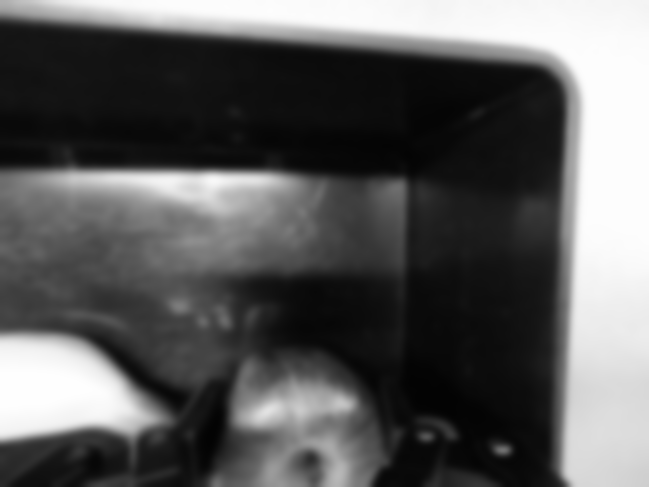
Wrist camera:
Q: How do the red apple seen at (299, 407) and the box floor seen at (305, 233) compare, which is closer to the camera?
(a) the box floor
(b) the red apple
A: (b)
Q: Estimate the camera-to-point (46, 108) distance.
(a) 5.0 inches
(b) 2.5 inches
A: (a)
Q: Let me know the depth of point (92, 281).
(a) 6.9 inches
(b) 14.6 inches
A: (a)
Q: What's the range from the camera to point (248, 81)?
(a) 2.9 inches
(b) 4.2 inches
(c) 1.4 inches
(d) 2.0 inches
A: (b)
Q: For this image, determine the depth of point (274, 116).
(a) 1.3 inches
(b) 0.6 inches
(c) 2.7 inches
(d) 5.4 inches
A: (d)
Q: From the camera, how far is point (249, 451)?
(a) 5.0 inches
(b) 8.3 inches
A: (a)
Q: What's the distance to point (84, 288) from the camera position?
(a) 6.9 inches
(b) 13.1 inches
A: (a)
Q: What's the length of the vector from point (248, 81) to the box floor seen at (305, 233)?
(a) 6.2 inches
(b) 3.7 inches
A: (b)
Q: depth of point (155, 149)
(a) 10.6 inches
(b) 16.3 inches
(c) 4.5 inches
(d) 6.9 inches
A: (d)
